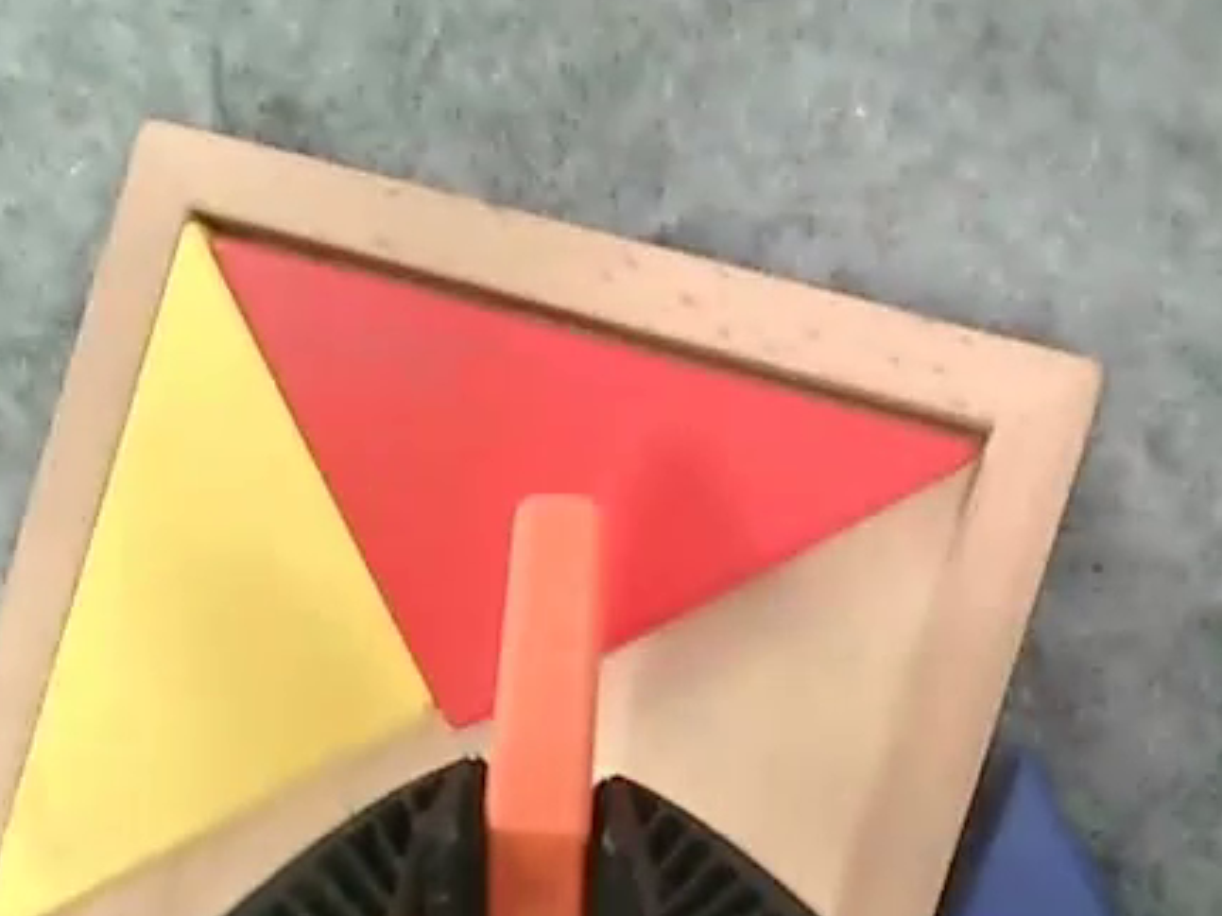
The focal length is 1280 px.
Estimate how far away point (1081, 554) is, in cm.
14.8
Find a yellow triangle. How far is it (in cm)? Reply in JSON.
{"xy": [231, 650], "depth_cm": 15.6}
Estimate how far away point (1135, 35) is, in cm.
15.0
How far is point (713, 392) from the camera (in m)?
0.15
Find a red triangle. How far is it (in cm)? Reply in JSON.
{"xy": [443, 406], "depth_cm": 15.3}
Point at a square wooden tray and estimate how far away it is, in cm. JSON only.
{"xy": [815, 713], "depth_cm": 14.7}
